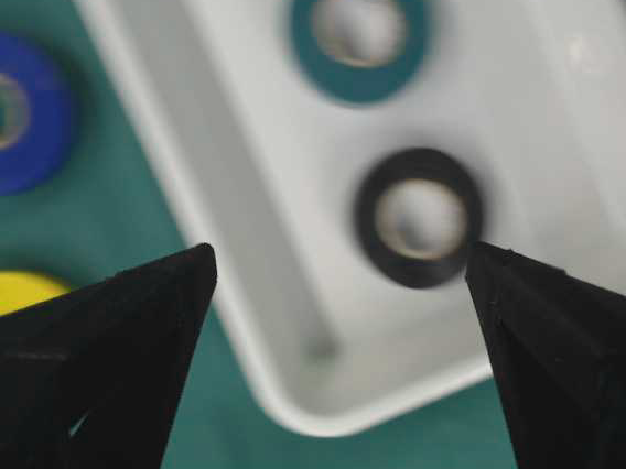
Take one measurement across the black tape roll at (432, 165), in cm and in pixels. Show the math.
True size ≈ 6.0 cm
Opposite edges: (373, 263), (465, 171)
Size in the image = √((465 − 373)² + (263 − 171)²) = 130 px
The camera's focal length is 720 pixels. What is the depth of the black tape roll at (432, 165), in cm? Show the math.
Distance from the camera = focal length × true size ÷ size in the image = 720 × 6.0 ÷ 130 = 33.2 cm
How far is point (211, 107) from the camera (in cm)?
33.4
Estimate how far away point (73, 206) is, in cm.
32.8
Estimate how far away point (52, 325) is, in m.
0.102
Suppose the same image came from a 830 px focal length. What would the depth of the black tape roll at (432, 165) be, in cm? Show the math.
Distance from the camera = focal length × true size ÷ size in the image = 830 × 6.0 ÷ 130 = 38.3 cm
